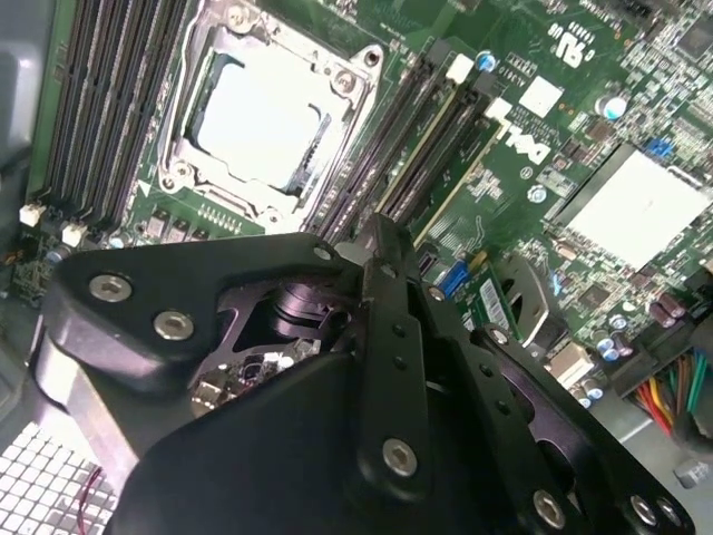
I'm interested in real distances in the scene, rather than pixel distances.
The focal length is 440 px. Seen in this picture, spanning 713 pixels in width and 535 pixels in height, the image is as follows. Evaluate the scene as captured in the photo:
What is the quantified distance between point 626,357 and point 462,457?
0.646ft

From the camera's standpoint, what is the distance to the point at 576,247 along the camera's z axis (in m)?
0.210

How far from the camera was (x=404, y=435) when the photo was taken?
0.228 ft

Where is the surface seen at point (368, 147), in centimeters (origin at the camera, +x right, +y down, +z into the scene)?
(0.6, -5.0, 19.1)

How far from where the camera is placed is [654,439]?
0.718 feet

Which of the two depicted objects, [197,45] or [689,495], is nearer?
[197,45]

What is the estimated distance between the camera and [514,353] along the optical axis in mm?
120

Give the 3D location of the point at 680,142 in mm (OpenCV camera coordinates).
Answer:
(136, -51, 182)

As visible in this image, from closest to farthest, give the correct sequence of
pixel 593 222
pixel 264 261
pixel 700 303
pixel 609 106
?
pixel 264 261
pixel 609 106
pixel 593 222
pixel 700 303

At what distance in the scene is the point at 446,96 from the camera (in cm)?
17.5

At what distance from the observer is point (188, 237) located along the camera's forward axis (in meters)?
0.221

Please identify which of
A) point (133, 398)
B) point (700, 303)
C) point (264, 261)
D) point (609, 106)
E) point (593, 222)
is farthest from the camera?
point (700, 303)

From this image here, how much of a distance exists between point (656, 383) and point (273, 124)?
0.220 meters

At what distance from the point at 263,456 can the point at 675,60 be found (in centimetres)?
20.1

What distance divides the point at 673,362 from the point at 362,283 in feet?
0.607

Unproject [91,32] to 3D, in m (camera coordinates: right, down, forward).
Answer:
(-0.105, -0.092, 0.174)

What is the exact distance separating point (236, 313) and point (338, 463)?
0.147 ft

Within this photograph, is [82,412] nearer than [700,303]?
Yes

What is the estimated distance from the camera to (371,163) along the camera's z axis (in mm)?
195

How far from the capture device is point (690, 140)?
182 millimetres

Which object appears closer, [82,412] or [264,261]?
[82,412]

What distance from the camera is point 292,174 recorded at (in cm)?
19.5

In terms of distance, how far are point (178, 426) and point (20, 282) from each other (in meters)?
0.240
